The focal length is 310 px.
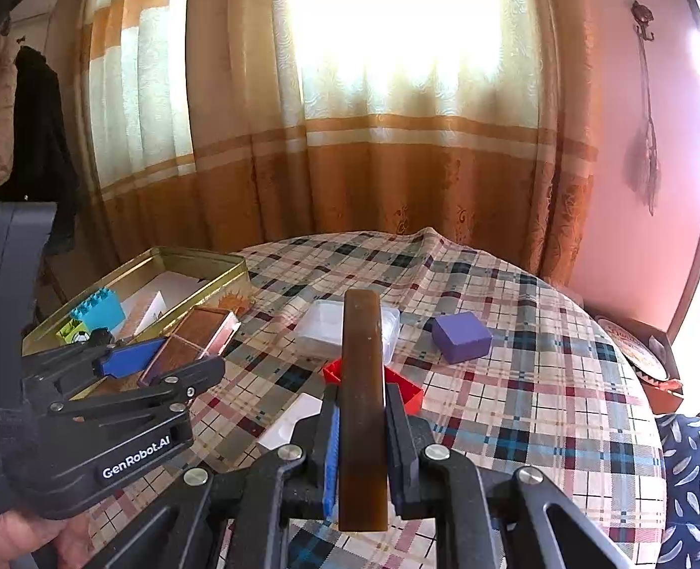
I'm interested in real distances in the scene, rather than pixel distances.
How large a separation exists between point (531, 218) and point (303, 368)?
0.531m

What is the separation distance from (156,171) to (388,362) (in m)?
1.096

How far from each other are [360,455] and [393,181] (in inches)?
24.85

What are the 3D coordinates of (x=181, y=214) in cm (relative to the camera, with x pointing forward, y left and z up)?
(93.7, 58.4, 25.3)

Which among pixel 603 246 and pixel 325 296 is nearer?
pixel 325 296

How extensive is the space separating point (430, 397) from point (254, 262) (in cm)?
30.6

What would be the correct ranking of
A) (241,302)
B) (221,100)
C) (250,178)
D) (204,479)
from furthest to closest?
(250,178) → (221,100) → (241,302) → (204,479)

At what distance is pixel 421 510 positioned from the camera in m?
0.059

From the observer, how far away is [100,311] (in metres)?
0.267

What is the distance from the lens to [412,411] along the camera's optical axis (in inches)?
7.00

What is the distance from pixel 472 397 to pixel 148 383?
0.709 feet

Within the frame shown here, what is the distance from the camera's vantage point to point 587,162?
41.3 cm

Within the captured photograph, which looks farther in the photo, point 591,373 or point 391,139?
point 391,139

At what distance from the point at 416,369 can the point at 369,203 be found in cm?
54.2

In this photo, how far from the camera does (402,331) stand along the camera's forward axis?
0.874ft

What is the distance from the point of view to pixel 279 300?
13.15 inches

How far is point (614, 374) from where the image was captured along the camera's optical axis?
0.171 meters

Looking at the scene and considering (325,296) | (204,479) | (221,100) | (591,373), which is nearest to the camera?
(204,479)

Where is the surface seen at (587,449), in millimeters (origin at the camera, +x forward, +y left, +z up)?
(128, -149, -99)

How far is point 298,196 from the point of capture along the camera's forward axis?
2.424 feet

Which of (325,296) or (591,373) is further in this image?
(325,296)

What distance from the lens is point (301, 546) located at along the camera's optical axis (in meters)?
0.113

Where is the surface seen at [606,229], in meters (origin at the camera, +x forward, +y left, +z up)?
(0.563, -0.633, 0.157)
